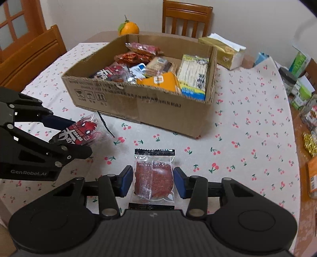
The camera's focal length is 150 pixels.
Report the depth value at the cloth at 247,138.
0.233 metres
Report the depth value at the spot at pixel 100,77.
0.259 metres
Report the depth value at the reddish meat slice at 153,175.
0.141 metres
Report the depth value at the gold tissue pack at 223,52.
0.337 metres
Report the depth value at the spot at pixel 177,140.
0.230 metres
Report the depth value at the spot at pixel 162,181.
0.138 metres
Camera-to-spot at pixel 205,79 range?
0.273 metres
